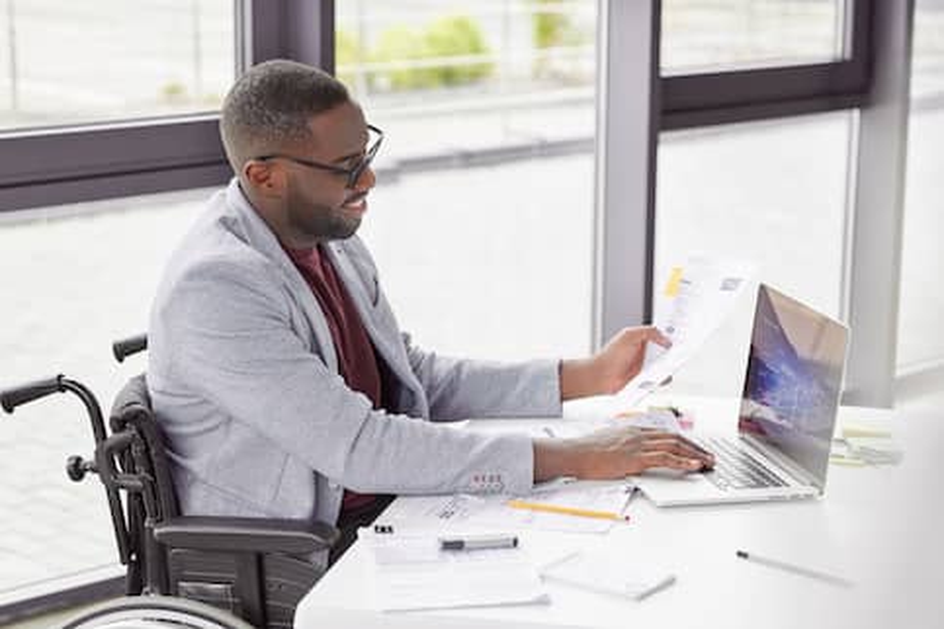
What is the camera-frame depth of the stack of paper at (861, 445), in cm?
349.7
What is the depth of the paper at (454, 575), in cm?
304.6
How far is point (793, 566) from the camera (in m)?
3.015
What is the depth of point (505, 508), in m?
3.278
